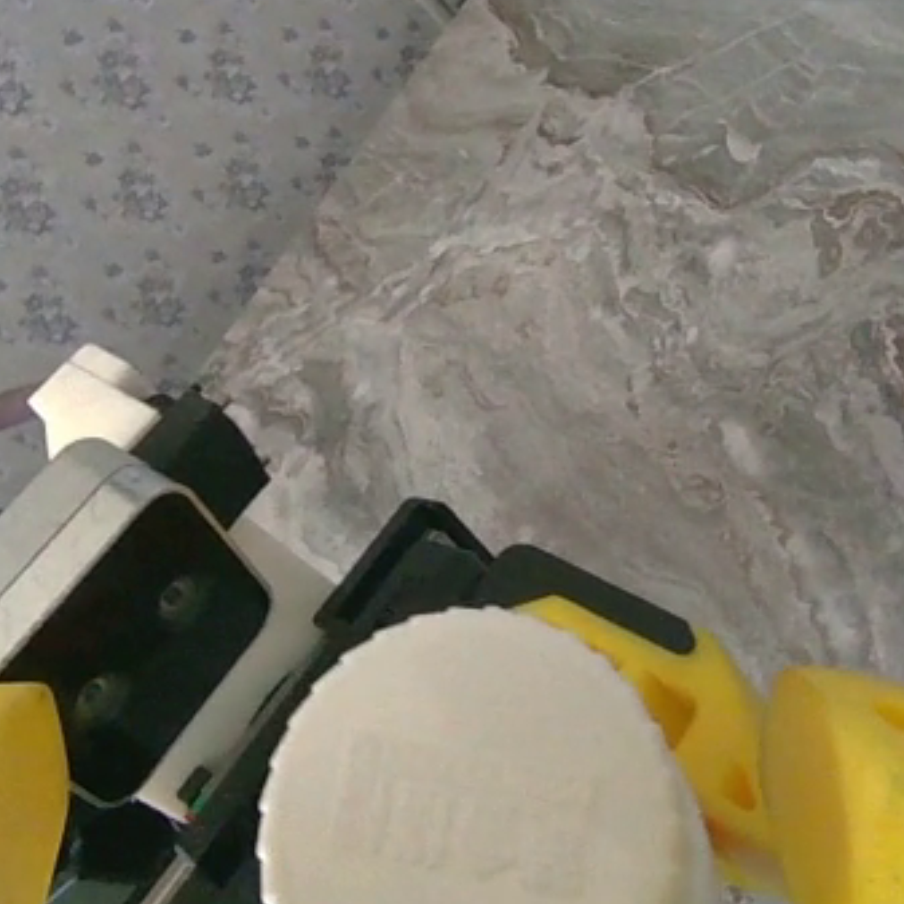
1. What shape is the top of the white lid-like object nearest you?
It is round, with a finely ridged edge.
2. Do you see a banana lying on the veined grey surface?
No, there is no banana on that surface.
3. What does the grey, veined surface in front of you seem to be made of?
Marble or similar stone
4. How far sideways must you move the gripper to be aligned with the white cap @ (484, 798)? (Unit: m) Answer in a sentence.
Lining my fingers up with the white cap @ (484, 798) takes a sideways move of 0.005 meters to the right.
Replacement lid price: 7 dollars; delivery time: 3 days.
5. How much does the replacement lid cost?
7 dollars
